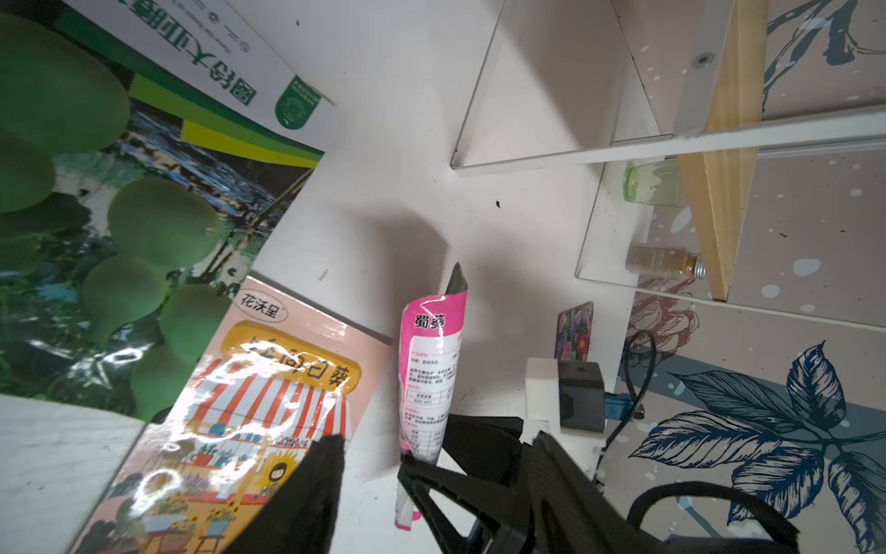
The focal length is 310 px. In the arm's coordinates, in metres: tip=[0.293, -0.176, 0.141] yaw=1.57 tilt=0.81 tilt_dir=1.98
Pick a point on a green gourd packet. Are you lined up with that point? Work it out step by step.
Green gourd packet: at (120, 216)
Going straight down, the gripper lands at: (288, 332)
Gap right in the picture ~ -0.063 m
Gap up in the picture ~ 0.065 m
Picture right, in the arm's axes = (cos(yaw), sin(yaw)) = (cos(1.57), sin(1.57)) = (0.001, 1.000)
Picture up, in the arm's axes = (-sin(yaw), cos(yaw)) = (-1.000, 0.001)
Move = gap right * picture right + gap up * picture up = -0.063 * (0.001, 1.000) + 0.065 * (-1.000, 0.001) = (-0.065, -0.063) m
Goal = tip + move = (0.293, -0.176) + (-0.065, -0.063) = (0.228, -0.239) m
Length of the move = sqrt((-0.065)**2 + (-0.063)**2) = 0.091 m
Lined up (within 0.02 m)? 0.091 >= 0.02, so no
